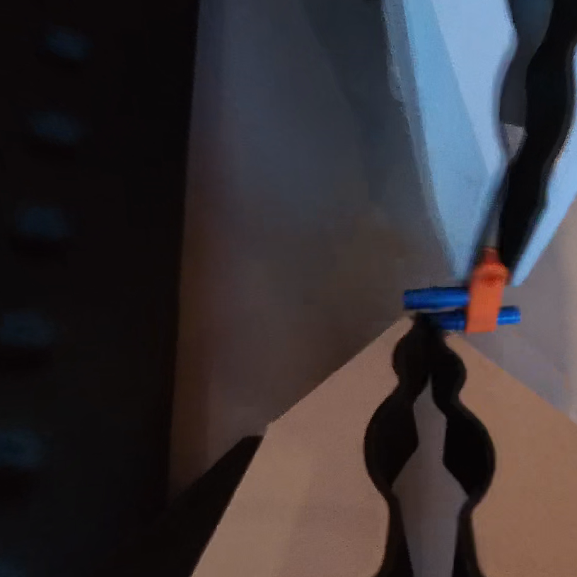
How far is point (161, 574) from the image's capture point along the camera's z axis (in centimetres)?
7.5

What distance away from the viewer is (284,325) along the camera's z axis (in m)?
0.154

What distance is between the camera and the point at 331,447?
3.65 inches

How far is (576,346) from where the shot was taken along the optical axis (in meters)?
0.176

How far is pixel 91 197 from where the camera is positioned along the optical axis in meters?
0.133

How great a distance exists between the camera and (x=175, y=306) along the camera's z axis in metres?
0.137

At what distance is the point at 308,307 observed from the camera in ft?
0.518

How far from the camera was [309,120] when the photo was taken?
0.606ft

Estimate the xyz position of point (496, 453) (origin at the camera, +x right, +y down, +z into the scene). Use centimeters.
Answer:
(3.3, 2.7, 8.4)

